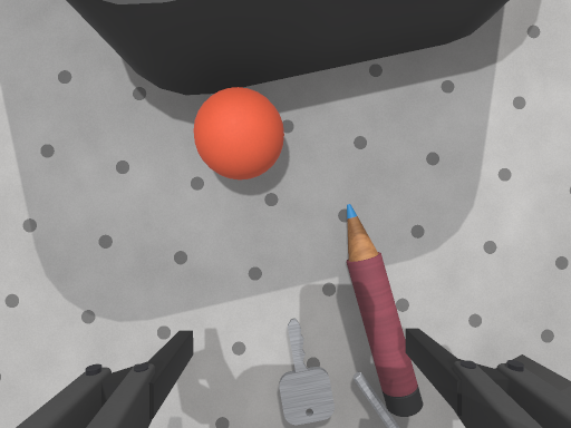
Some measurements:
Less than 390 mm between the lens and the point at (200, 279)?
Yes

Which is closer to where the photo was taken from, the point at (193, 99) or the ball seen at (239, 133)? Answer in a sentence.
Depth-wise, of the point at (193, 99) and the ball seen at (239, 133), the nearer is the ball seen at (239, 133).

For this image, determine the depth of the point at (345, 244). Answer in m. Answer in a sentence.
From where the picture was taken, the point at (345, 244) is about 0.176 m away.

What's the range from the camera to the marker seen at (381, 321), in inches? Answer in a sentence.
Looking through the camera, the marker seen at (381, 321) is about 6.2 in away.

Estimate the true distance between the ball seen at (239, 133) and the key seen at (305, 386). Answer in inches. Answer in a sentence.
Measured in 3D, the distance from the ball seen at (239, 133) to the key seen at (305, 386) is 5.3 in.

